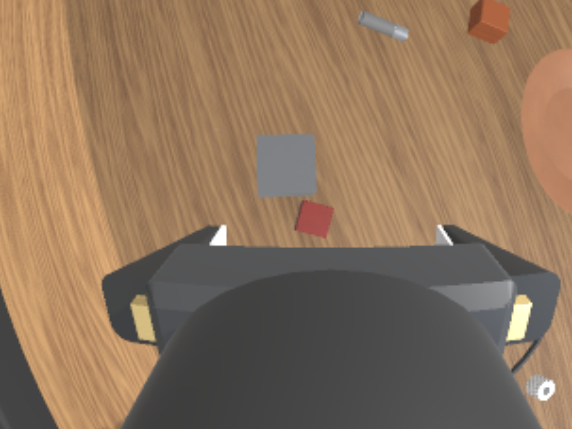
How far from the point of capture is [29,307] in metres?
0.349

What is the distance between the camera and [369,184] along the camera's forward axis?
367mm

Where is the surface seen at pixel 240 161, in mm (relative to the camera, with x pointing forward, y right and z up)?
(362, -40, 46)

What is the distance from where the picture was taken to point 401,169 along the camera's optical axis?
0.368m

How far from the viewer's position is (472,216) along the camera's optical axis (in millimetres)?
371

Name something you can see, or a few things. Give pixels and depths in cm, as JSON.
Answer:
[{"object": "battery", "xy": [382, 25], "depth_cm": 35.7}, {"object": "block", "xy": [286, 165], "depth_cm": 31.8}, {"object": "gear", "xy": [540, 388], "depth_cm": 34.7}, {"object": "cube", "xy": [314, 218], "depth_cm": 33.8}]

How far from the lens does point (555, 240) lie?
37.5 centimetres

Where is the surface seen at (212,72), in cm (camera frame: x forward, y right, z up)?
(36.2, -7.0, 12.8)

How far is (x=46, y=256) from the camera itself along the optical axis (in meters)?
0.351

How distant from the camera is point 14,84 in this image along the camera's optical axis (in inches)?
13.85

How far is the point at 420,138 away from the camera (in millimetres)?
370
